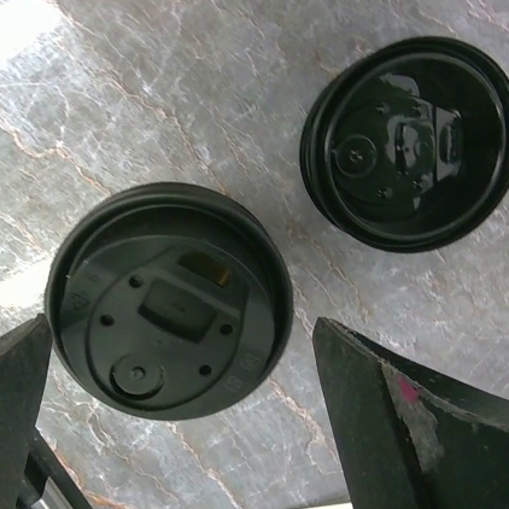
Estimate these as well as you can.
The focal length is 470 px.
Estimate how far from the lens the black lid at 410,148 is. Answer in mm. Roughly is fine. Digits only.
216
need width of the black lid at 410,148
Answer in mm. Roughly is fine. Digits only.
90
